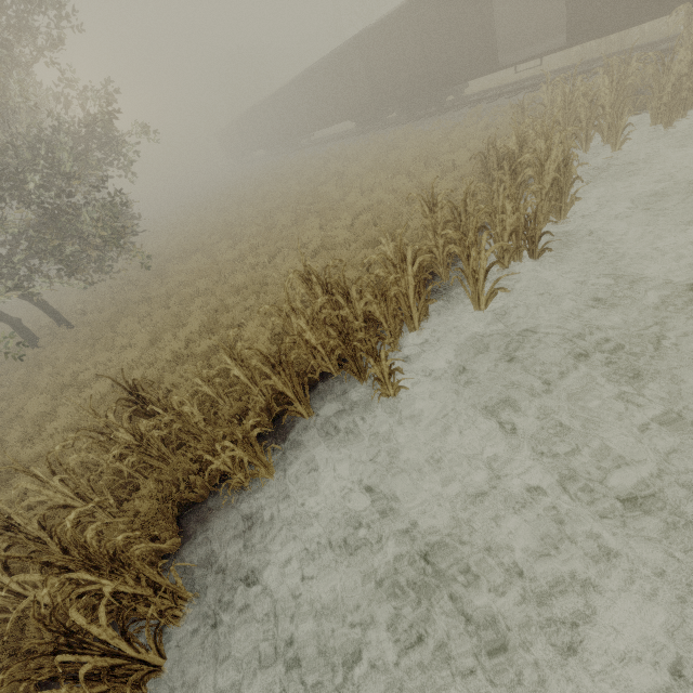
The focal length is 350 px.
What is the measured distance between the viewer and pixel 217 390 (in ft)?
19.9

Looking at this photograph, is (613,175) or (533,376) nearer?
(533,376)

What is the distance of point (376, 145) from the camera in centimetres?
2012

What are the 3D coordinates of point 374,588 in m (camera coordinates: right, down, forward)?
(0.30, 2.61, 3.74)

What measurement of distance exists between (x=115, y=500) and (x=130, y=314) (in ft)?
27.3

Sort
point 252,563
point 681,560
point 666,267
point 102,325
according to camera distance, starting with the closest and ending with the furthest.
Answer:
point 681,560
point 252,563
point 666,267
point 102,325

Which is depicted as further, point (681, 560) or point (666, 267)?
point (666, 267)

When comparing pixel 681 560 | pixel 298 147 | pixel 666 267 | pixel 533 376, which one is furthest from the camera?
pixel 298 147

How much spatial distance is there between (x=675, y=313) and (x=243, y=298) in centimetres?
927

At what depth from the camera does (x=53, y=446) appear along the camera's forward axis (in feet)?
22.4

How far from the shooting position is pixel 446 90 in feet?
58.4

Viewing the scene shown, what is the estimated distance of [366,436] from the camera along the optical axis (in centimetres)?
516

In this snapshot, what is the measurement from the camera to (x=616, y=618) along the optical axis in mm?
2971

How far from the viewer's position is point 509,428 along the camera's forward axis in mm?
4539

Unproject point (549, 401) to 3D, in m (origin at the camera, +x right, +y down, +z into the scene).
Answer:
(2.71, 0.73, 4.63)

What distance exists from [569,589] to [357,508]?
7.49ft

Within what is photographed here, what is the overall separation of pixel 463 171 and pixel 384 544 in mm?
10481

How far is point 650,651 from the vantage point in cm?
277

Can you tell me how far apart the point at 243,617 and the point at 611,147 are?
12308 mm

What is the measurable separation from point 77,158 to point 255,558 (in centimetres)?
1435

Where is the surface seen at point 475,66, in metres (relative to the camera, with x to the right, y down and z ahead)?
(5.59, -12.09, 14.96)

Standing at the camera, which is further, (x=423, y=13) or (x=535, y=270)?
(x=423, y=13)
